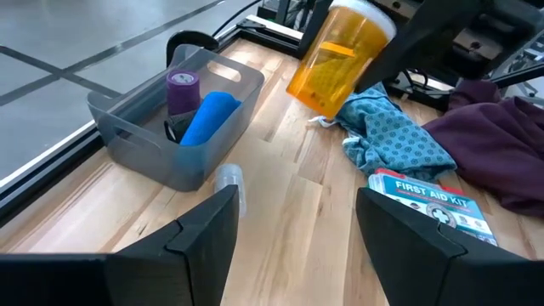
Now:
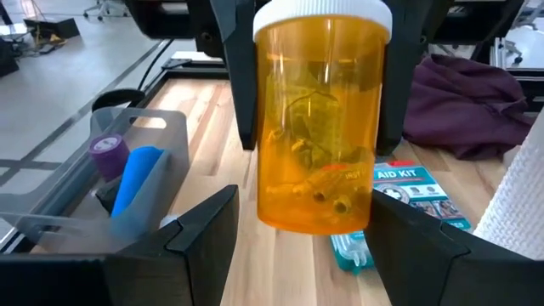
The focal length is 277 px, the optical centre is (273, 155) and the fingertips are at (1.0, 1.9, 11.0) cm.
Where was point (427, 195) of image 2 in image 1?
[474, 228]
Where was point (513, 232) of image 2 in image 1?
out of view
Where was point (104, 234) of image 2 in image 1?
[170, 158]
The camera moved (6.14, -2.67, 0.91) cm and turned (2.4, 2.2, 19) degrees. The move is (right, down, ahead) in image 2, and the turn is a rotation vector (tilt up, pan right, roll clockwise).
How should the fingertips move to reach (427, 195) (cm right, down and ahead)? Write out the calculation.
Same point in image 1: (474, 228)
Lens distortion: small
Without the rotation = (474, 228) rotated by (-2.4, -2.2, -19) degrees = (474, 171)
Shift in x = 474 − 427 = 47 px
Pixels from centre = 474 − 273 = 201 px
Depth = (focal length × move right − pixels from centre × move ahead) / shift = (277 × 6.14 − 201 × 0.91) / 47 = (1700.78 − 182.91) / 47 = 1517.87 / 47 = 32.3 cm
Right of the camera ≈ 18.2 cm
Down from the camera ≈ 4.7 cm
From the fingertips = (right, down, depth) − fingertips = (18.2, 4.7, 32.3) − (1.0, 1.9, 11.0) = (17.2, 2.8, 21.3) cm
Between the fingers? no
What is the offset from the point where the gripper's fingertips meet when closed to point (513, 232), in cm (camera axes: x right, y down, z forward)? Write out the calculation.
Same point in image 1: out of view, so can't triangulate
Depth by eye ≈ 16.5 cm
Right of the camera ≈ 14.5 cm
Down from the camera ≈ 4.7 cm
From the fingertips = (right, down, depth) − fingertips = (14.5, 4.7, 16.5) − (1.0, 1.9, 11.0) = (13.5, 2.8, 5.5) cm
Between the fingers? no
